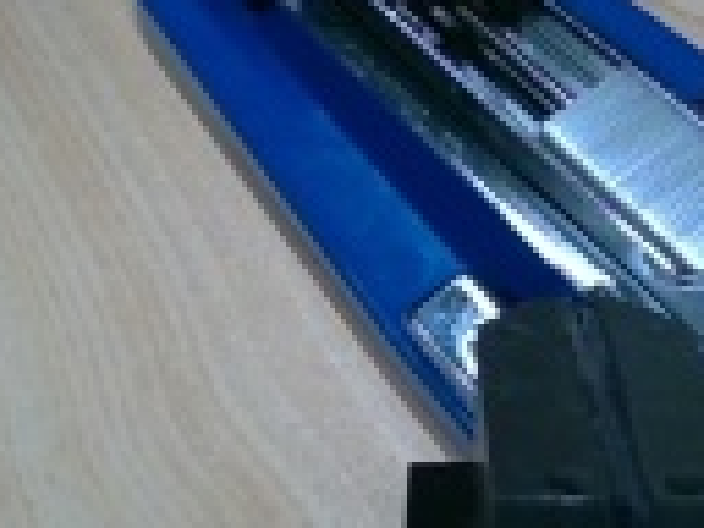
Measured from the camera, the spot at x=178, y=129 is 0.182m away.
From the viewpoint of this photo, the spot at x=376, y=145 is 0.153m away.
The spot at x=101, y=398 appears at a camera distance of 0.160m.
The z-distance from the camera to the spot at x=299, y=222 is 0.157m.
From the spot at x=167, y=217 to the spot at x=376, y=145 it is 0.036m.
